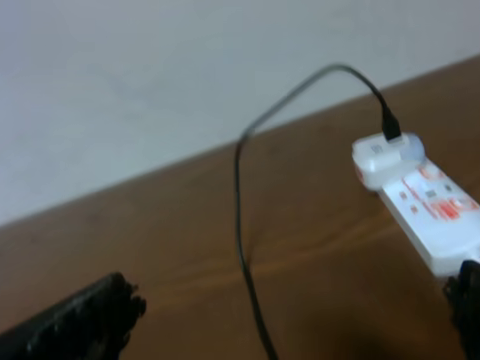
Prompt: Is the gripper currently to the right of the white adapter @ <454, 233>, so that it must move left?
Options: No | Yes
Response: No

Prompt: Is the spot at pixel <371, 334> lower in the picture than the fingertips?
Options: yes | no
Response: yes

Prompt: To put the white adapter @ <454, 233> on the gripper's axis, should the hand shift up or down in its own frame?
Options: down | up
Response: down

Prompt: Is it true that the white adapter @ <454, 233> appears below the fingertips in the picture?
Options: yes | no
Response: no

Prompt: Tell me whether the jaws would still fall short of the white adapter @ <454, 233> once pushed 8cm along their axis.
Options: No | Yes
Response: Yes

